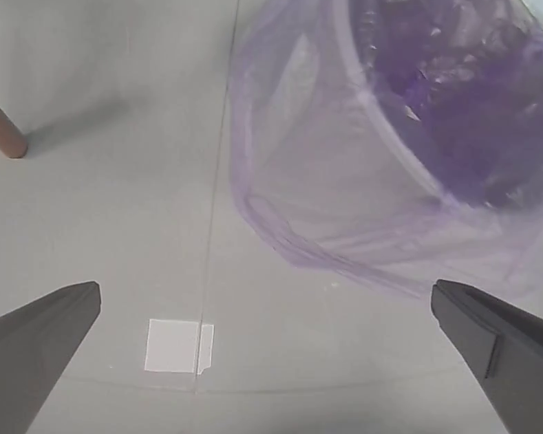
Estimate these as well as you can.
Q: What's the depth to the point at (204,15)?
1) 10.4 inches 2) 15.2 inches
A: 2) 15.2 inches
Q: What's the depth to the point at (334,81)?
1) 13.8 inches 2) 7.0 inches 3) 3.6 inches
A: 2) 7.0 inches
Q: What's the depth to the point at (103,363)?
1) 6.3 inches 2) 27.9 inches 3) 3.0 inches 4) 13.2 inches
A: 4) 13.2 inches
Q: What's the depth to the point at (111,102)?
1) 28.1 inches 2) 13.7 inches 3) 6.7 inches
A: 2) 13.7 inches
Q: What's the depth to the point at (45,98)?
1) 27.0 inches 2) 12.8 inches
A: 2) 12.8 inches
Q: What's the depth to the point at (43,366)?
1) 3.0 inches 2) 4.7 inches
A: 1) 3.0 inches
